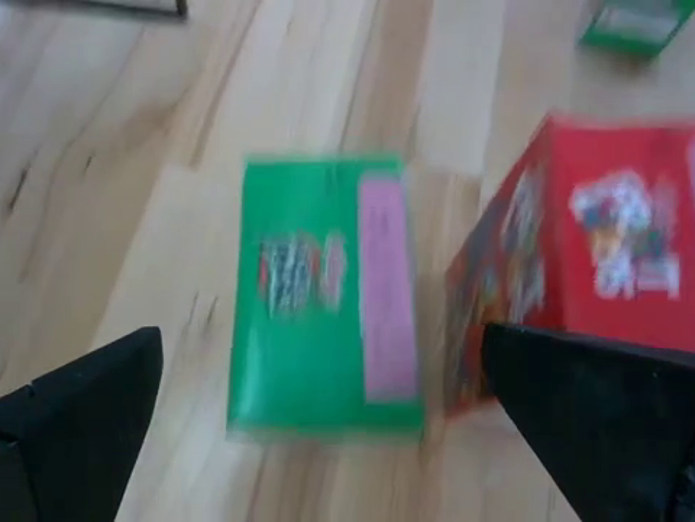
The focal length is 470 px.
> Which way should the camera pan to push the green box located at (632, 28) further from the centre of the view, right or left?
left
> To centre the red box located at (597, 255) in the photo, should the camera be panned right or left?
right
